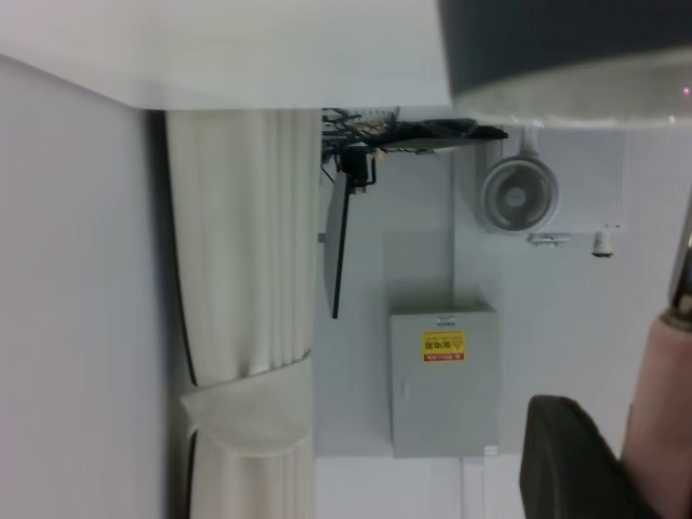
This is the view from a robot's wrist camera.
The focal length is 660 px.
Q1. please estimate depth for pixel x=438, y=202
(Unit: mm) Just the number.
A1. 2594

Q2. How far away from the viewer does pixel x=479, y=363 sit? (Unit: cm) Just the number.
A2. 262.9

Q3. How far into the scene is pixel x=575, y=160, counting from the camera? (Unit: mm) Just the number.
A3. 2300

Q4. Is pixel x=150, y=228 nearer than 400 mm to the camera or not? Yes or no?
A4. No

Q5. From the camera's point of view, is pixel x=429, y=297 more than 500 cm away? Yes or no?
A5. No

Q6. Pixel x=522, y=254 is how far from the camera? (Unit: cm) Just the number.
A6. 260.8

